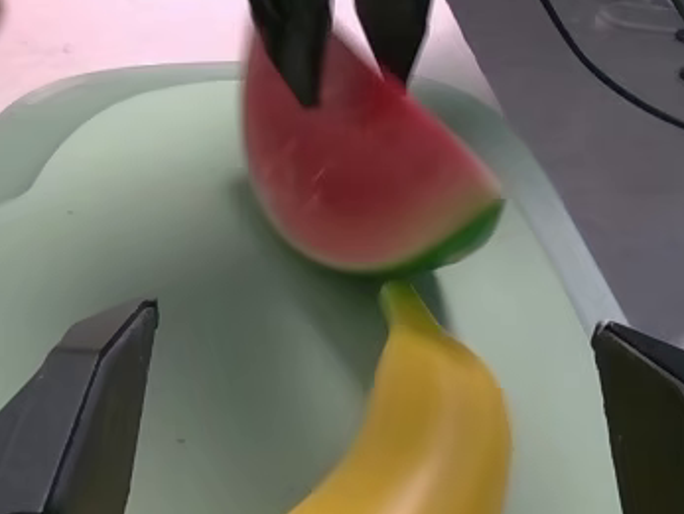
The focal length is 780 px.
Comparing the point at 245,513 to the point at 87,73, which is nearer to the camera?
the point at 245,513

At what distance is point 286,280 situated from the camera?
0.254m

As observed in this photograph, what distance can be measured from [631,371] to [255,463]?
0.115 metres

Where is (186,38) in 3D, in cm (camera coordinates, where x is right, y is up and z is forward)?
(-7.5, 10.5, 37.8)

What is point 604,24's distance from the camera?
2.275 meters

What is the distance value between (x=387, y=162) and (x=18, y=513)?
0.541 feet

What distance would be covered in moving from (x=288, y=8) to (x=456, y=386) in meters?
0.108

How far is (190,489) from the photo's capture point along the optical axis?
19.3cm

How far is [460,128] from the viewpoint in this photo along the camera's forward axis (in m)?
0.347

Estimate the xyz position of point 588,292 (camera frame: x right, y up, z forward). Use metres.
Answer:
(0.083, -0.012, 0.267)

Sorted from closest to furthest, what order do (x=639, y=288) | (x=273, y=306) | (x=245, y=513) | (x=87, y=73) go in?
(x=245, y=513) < (x=273, y=306) < (x=87, y=73) < (x=639, y=288)

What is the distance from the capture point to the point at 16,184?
27.9 cm

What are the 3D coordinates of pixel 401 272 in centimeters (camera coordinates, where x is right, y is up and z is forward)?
(1.8, -0.5, 24.1)

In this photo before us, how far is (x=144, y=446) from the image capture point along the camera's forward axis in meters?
0.201

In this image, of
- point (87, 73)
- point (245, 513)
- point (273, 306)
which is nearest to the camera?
point (245, 513)

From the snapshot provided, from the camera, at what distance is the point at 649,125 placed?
1.853 metres

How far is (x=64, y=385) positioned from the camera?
0.093 m

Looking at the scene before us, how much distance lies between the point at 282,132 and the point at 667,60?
2119mm

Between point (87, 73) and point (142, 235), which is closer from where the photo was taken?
point (142, 235)

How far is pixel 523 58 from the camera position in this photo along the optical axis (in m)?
2.099

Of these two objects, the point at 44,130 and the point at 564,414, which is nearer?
the point at 564,414

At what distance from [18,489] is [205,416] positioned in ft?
0.438

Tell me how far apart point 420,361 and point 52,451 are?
0.407 ft
